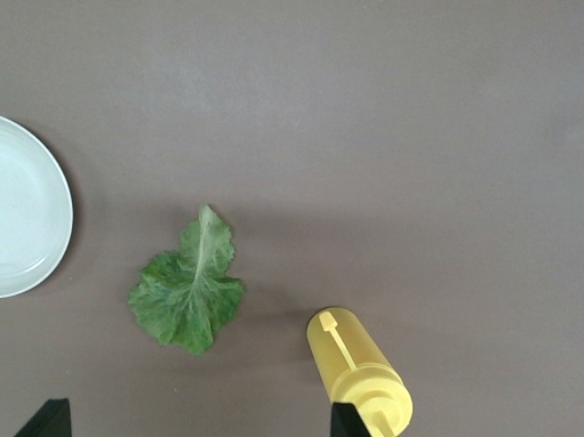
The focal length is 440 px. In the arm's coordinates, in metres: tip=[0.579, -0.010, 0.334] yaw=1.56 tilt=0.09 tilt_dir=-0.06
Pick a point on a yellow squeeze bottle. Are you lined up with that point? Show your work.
Yellow squeeze bottle: at (358, 374)
Spot straight below the gripper: (222, 247)
Error right in the image ≈ 0.112 m
Error up in the image ≈ -0.082 m
Image right, in the arm's axes = (cos(yaw), sin(yaw)) = (cos(1.56), sin(1.56)) = (0.011, 1.000)
Image up, in the arm's axes = (-sin(yaw), cos(yaw)) = (-1.000, 0.011)
Move = error right * image right + error up * image up = 0.112 * (0.011, 1.000) + (-0.082) * (-1.000, 0.011) = (0.083, 0.111) m
New position = tip + move = (0.579, -0.010) + (0.083, 0.111) = (0.662, 0.101) m
Distance to move = sqrt(0.083^2 + 0.111^2) = 0.139 m
Lined up (within 0.02 m)? 0.139 >= 0.02, so no
